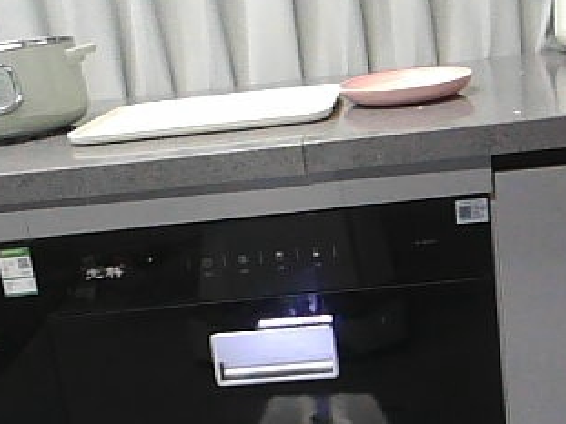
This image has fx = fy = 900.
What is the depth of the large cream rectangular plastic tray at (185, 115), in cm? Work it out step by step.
Physical size ~ 38.7 cm
Edges: (78, 127), (335, 100)
Apparent size = sqrt((335 - 78)**2 + (127 - 100)**2) = 258 px
Distance from the camera = focal length * physical size / apparent size = 900 * 38.7 / 258 = 135.0 cm
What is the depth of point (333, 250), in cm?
114.8
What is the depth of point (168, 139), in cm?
123.7
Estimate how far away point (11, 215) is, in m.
1.154
